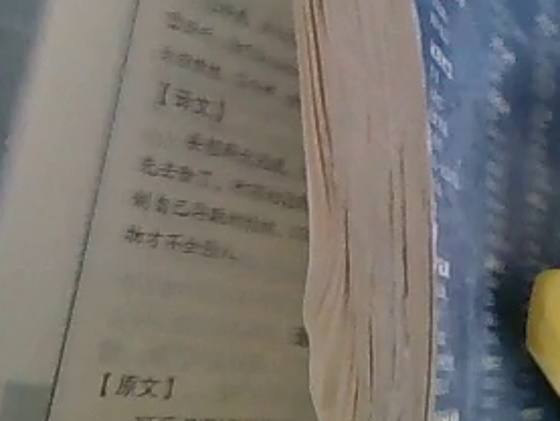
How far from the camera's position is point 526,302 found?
0.16 meters

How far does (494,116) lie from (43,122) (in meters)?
0.10

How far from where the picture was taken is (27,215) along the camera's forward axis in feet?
0.58

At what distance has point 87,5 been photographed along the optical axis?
0.18m

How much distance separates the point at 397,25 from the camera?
7.5cm

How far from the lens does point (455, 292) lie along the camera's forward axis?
13.6 centimetres

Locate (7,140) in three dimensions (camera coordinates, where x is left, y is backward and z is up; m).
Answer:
(0.056, -0.170, 0.015)

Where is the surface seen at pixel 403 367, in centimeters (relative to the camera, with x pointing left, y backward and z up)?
(-1.2, -7.4, -1.5)

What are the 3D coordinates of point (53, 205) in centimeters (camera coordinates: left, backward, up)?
(5.0, -18.3, 0.1)

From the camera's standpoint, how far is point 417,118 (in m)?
0.07

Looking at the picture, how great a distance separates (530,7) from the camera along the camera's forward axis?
0.16 metres

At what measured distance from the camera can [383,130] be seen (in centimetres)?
7.6

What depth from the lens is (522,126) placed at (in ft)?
0.52
